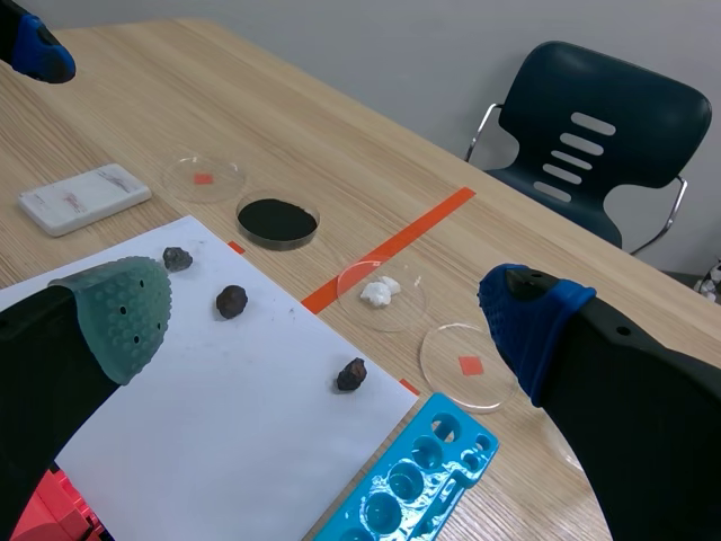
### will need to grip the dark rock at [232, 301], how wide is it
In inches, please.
I'd put it at 1.0 inches.

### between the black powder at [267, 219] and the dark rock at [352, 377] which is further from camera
Looks like the black powder.

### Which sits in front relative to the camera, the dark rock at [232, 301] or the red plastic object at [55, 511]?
The red plastic object.

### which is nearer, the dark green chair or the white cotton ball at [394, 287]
The white cotton ball is closer.

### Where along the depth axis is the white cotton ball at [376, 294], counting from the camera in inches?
Its depth is about 16.7 inches.

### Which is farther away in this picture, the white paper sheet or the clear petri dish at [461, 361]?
I'd go with the clear petri dish.

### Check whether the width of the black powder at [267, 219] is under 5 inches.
Yes

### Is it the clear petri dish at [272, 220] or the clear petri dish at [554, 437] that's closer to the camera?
It's the clear petri dish at [554, 437].

